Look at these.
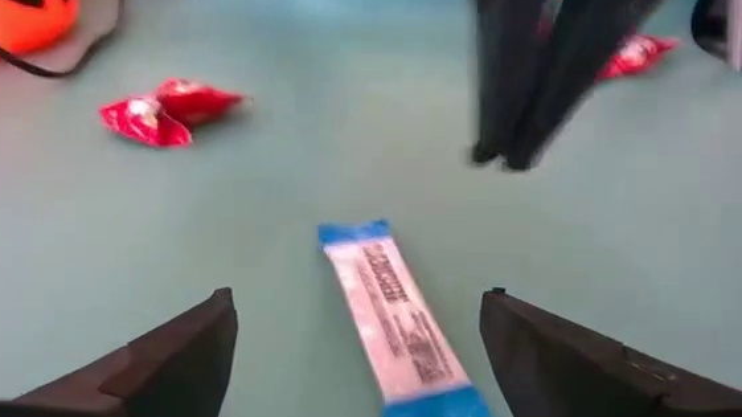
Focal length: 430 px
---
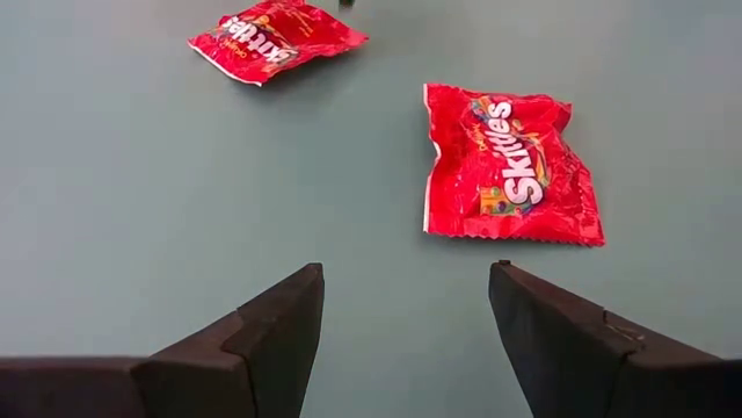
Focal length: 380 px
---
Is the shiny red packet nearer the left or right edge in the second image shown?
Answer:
right
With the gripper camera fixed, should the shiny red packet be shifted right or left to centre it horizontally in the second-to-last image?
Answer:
right
